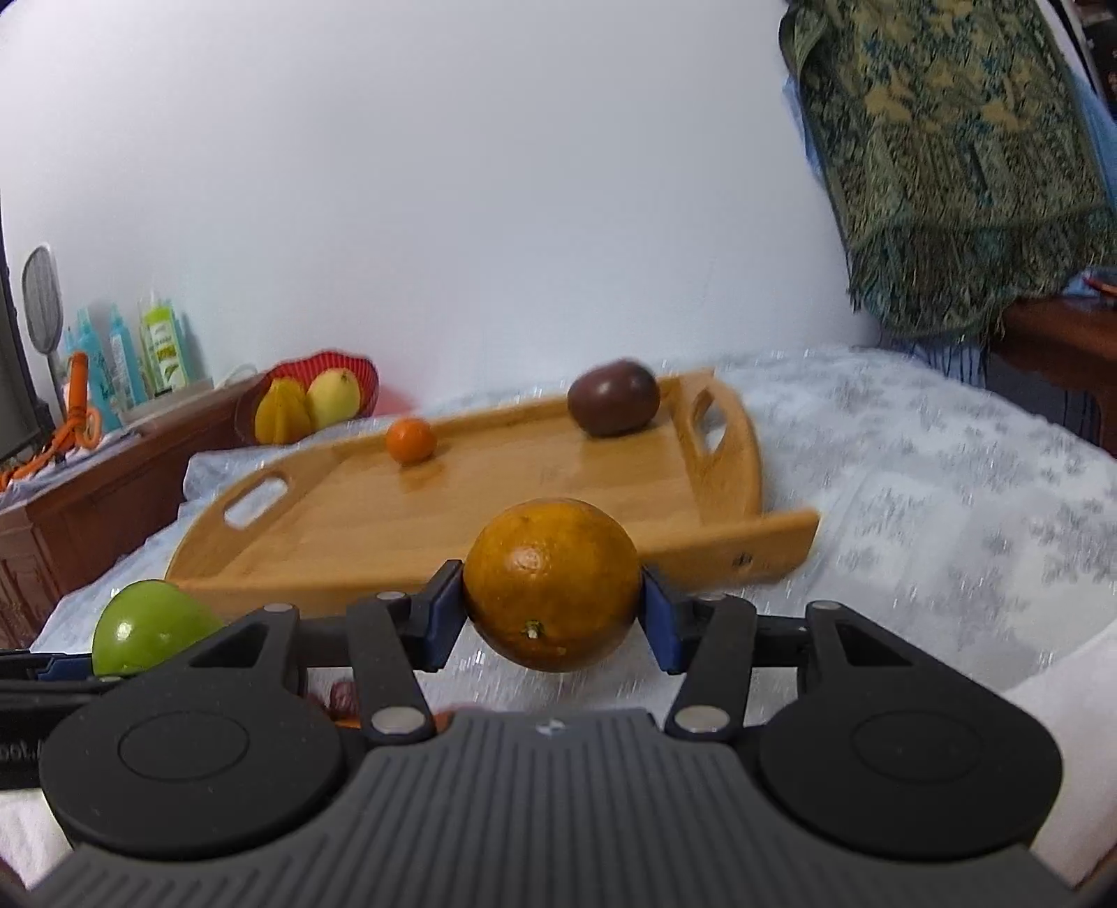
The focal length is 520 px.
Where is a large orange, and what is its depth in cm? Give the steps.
Pixel: (552, 575)
Edges: (465, 584), (640, 584)
Apparent span = 640 - 465 = 175 px
Actual span ≈ 4.2 cm
Distance from the camera = focal length × actual span / apparent span = 520 × 4.2 / 175 = 12.5 cm
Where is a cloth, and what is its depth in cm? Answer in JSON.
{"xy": [948, 130], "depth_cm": 46.6}
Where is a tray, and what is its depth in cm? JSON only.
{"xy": [354, 524], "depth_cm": 32.1}
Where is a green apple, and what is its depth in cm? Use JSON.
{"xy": [149, 622], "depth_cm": 12.5}
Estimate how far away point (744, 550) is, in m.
0.184
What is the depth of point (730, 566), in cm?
18.7
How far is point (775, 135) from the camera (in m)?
0.607
